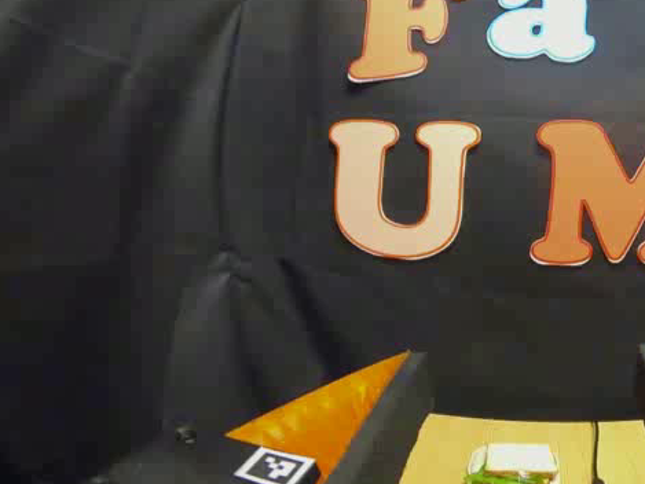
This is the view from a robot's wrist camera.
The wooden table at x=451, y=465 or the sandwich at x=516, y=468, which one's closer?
sandwich

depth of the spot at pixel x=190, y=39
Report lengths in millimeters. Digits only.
872

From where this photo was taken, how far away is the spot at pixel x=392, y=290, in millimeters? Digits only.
870

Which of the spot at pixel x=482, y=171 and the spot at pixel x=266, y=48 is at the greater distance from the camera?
spot at pixel x=266, y=48

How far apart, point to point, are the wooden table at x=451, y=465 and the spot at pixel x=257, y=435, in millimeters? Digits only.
665

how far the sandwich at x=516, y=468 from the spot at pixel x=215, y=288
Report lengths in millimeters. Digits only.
642

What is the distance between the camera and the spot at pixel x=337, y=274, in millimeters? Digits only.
926

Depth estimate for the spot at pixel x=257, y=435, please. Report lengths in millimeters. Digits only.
104

